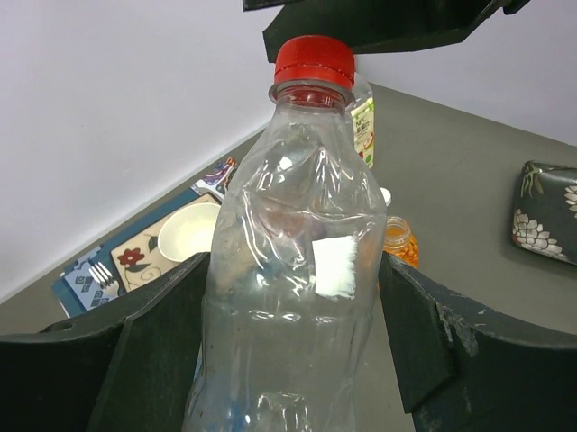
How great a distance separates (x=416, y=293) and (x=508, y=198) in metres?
0.56

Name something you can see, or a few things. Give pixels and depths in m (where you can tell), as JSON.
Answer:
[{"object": "crumpled clear bottle", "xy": [293, 243]}, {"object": "flowered pouch", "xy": [545, 211], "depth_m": 0.525}, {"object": "small orange bottle", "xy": [400, 241], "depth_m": 0.429}, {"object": "white bowl", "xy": [187, 232], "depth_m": 0.580}]

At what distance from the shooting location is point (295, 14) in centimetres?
13.5

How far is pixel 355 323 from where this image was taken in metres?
0.11

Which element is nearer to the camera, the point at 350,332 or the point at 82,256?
the point at 350,332

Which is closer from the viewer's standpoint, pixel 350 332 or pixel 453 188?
pixel 350 332

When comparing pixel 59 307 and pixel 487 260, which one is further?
pixel 59 307

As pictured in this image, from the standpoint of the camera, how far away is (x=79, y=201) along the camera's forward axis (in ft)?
2.17

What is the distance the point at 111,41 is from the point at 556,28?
73.1cm

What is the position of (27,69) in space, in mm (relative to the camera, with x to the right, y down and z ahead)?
(-399, -221, 524)

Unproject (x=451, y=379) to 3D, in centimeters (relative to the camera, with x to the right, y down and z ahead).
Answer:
(3.6, 3.7, 7.9)

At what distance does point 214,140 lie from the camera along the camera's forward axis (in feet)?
2.62

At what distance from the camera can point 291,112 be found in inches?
4.53

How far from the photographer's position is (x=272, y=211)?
0.10 m

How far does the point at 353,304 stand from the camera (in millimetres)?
104

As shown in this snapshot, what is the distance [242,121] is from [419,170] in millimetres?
418

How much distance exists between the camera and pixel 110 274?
1.957 feet

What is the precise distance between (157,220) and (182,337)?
60.3 cm
